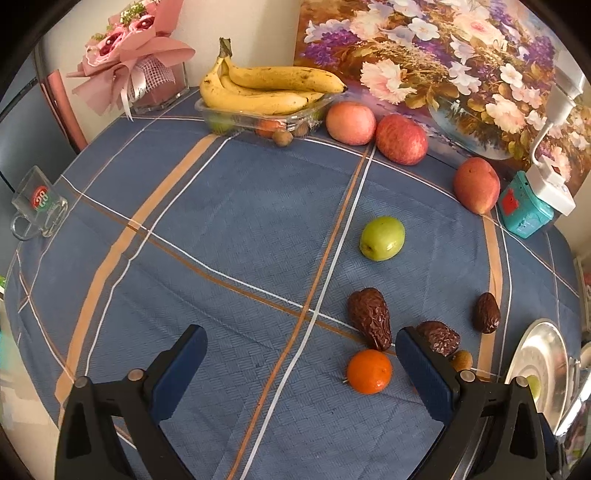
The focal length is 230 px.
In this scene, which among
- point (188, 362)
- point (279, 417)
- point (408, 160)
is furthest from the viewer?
point (408, 160)

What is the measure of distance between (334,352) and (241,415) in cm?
9.5

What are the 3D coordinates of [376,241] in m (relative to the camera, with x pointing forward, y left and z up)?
(0.193, -0.069, 0.016)

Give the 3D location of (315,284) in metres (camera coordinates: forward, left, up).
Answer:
(0.202, -0.015, -0.022)

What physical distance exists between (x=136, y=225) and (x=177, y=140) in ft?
0.553

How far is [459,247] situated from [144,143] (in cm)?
51.0

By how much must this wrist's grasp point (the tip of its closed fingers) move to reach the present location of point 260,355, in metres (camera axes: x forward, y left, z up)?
(0.042, 0.031, -0.044)

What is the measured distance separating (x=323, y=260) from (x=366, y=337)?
0.082 meters

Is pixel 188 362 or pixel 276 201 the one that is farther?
pixel 276 201

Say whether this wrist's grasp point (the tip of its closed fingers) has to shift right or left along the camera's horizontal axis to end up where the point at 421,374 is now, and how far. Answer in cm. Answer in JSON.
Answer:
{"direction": "right", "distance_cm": 5.1}

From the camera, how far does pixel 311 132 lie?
29.3cm

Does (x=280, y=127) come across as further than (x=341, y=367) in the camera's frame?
Yes

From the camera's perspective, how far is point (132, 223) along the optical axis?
0.730ft

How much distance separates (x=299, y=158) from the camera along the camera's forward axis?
0.893ft

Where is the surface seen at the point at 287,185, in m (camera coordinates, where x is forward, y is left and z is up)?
(0.250, 0.013, 0.084)

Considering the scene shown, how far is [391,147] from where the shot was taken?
263 millimetres

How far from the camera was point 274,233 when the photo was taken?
223 mm

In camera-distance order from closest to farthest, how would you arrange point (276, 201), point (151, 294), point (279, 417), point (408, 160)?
point (279, 417), point (151, 294), point (276, 201), point (408, 160)

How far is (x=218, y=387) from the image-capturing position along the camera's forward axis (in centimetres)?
15.8

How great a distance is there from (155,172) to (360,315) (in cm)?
31.8

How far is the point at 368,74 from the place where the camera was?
24.5cm

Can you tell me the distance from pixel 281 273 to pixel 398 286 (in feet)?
0.369

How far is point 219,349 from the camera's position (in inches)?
6.79

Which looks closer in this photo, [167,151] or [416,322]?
[416,322]

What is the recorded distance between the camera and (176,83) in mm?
353

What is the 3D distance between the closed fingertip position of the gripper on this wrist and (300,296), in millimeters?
66

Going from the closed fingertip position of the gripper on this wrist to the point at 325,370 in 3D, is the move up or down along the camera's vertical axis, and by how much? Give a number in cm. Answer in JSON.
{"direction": "down", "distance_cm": 5.7}
